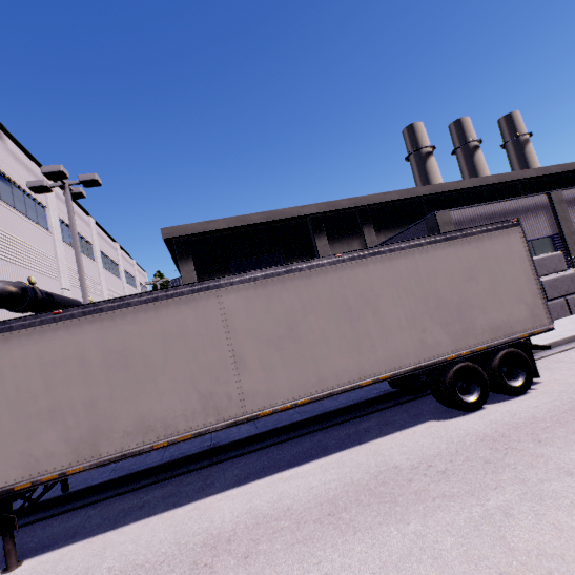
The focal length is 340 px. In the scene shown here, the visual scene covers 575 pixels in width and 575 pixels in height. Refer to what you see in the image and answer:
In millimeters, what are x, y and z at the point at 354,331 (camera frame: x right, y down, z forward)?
(1418, 935, 7149)

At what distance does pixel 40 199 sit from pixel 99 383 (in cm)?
1828

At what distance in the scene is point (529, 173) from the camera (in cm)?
3008

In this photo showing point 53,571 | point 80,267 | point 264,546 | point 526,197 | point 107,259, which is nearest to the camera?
point 264,546

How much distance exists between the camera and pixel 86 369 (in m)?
5.94

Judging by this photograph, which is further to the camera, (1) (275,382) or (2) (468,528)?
(1) (275,382)

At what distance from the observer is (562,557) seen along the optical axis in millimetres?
3414

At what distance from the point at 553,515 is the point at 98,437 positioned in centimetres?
666

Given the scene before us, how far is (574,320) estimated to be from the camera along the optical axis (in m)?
13.8

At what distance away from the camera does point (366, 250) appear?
24.7 feet

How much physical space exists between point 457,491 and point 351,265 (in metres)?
4.33

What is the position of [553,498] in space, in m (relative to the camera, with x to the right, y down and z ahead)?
(3.30, 2.63, 4.27)

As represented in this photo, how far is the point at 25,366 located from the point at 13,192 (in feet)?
49.7

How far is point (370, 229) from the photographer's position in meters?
26.4

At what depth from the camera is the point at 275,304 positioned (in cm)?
687

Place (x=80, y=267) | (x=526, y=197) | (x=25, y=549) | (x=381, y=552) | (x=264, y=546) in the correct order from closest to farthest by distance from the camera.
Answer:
(x=381, y=552)
(x=264, y=546)
(x=25, y=549)
(x=80, y=267)
(x=526, y=197)

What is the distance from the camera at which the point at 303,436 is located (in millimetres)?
8466

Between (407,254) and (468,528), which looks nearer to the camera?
(468,528)

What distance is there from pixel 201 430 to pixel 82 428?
2028 millimetres

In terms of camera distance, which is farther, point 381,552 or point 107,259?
point 107,259

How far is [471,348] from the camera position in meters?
7.69

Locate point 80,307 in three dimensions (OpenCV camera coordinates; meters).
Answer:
(-3.81, 0.37, 6.10)

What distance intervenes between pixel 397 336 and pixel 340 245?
1910 centimetres
